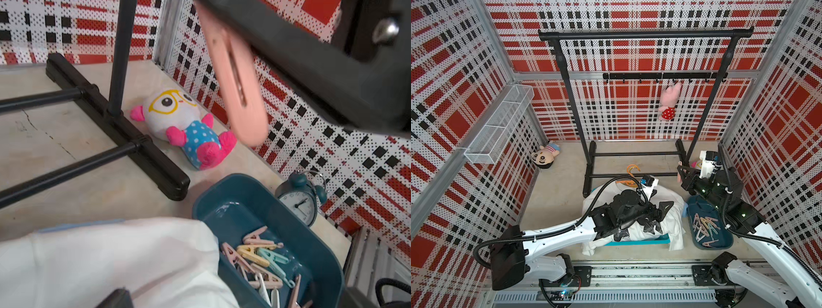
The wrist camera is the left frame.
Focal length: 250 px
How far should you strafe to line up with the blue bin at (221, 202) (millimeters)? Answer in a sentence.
Compared with the fingertips, the blue bin at (221, 202) sits off to the side by 23 millimetres left.
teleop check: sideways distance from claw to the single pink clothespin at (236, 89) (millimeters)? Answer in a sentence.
The left/right displacement of the single pink clothespin at (236, 89) relative to the tool tip is 1 millimetre right.
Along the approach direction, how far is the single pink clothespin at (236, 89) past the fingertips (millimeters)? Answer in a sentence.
The forward offset of the single pink clothespin at (236, 89) from the gripper's fingertips along the tool axis is 29 millimetres.
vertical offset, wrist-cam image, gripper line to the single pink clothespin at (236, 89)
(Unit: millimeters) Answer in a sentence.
The vertical component of the single pink clothespin at (236, 89)'s offset from the gripper axis, in the wrist image, is 70 millimetres up.
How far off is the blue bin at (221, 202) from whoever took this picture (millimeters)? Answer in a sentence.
Measured from the camera, the blue bin at (221, 202) is 448 millimetres away.
